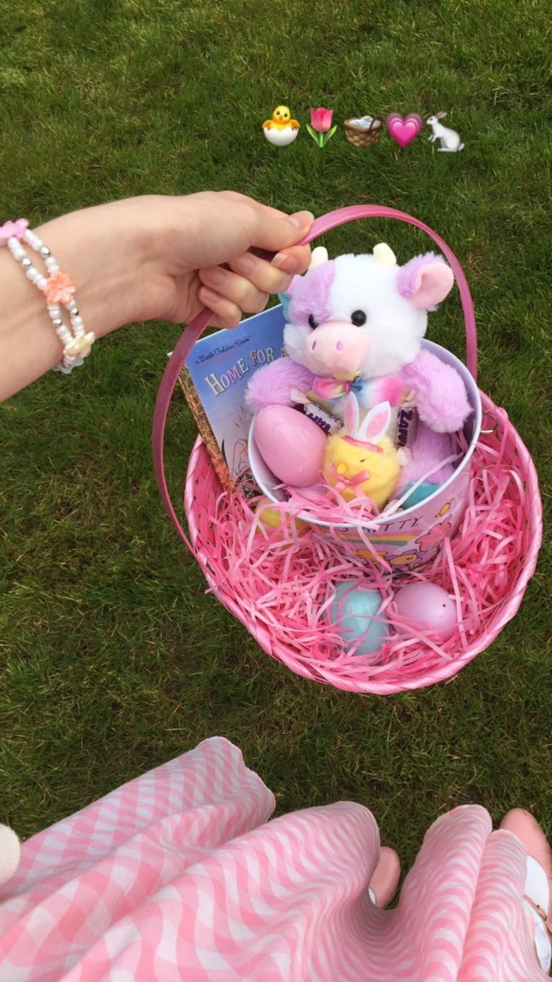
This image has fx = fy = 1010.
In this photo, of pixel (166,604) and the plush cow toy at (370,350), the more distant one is pixel (166,604).
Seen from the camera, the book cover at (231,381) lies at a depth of 34.3 inches.
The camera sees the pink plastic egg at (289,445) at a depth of 32.3 inches.
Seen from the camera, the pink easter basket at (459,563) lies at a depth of 34.5 inches.
